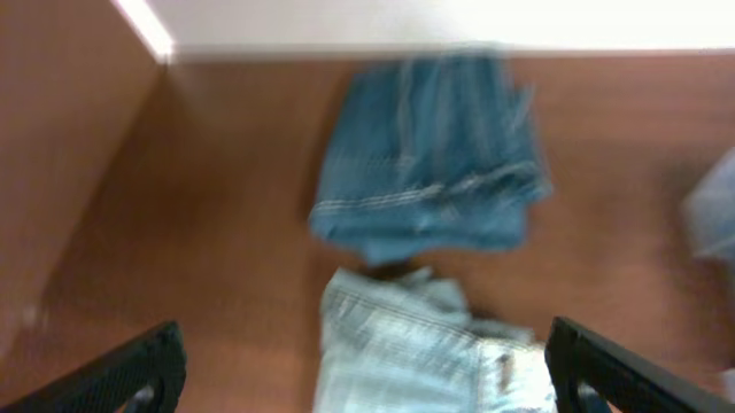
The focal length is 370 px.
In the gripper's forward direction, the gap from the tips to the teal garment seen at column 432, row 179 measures 27.4cm.
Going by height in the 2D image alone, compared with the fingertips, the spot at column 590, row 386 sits lower.
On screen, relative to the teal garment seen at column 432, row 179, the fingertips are lower.
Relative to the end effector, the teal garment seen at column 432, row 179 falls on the right.
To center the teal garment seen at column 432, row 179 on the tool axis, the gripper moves 6.3cm to the right and 6.6cm down.
